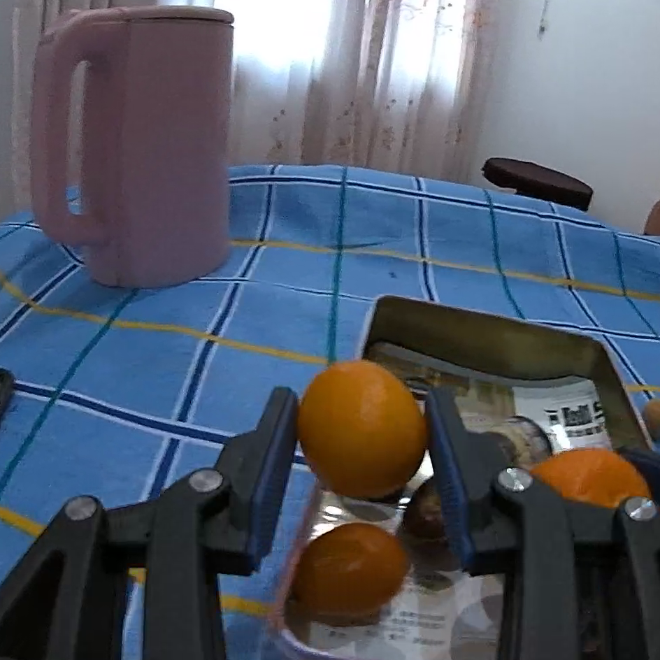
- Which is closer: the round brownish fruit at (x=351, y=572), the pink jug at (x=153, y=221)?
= round brownish fruit
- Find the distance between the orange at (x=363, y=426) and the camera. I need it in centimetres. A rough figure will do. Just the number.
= 10
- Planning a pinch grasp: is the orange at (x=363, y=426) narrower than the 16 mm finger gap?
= nope
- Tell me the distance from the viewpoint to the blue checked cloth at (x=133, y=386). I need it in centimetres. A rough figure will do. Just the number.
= 21
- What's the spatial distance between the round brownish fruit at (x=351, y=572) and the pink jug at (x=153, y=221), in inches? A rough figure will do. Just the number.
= 10
